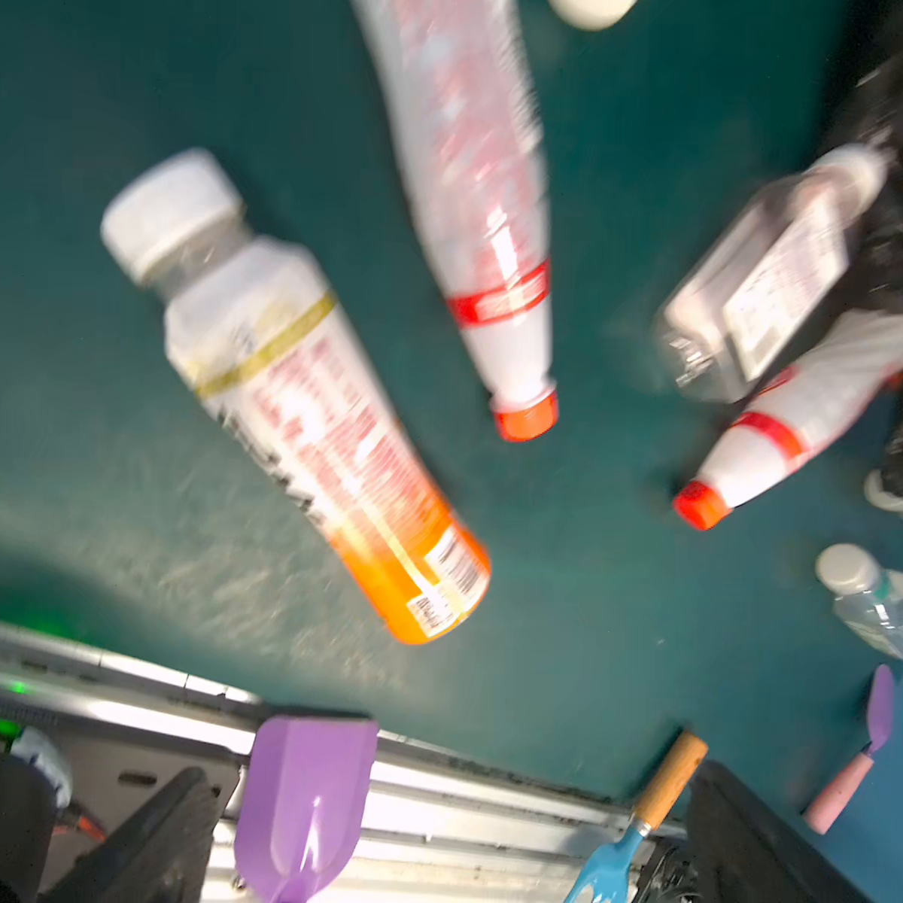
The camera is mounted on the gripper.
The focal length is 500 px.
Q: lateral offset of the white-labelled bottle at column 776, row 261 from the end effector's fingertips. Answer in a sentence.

Laterally, the white-labelled bottle at column 776, row 261 lies away from the gripper tips by 18.9 centimeters right.

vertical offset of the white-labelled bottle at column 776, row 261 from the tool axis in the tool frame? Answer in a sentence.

In the gripper frame, the vertical correction needed to align with the white-labelled bottle at column 776, row 261 is 6.7 centimeters up.

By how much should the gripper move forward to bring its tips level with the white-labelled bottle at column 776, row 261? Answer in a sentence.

Along the tool axis, the white-labelled bottle at column 776, row 261 sits beyond the tool tip by 24.4 centimeters.

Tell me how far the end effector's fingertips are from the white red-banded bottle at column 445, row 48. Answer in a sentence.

The separation between the fingertips and the white red-banded bottle at column 445, row 48 measures 20.1 centimeters.

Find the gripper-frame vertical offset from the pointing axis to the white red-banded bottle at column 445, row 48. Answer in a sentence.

In the tool frame, the vertical correction needed to align with the white red-banded bottle at column 445, row 48 is 13.5 centimeters up.

